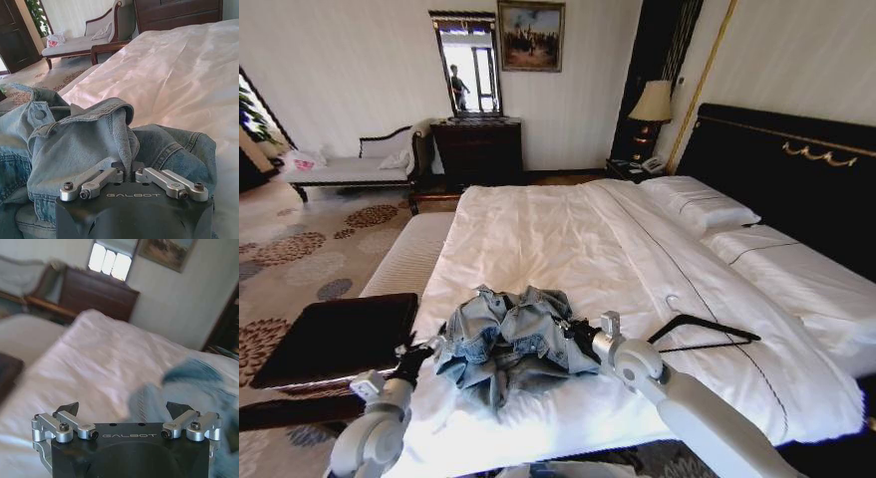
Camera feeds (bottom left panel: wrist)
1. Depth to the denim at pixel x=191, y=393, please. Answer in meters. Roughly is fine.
0.31 m.
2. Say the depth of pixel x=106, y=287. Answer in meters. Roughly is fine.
2.95 m.
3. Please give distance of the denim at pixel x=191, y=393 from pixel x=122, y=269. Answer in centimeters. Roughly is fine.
335 cm.
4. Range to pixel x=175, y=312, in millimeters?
3615 mm.
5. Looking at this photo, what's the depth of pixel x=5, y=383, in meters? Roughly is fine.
0.40 m.
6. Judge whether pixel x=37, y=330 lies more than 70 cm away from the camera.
Yes.
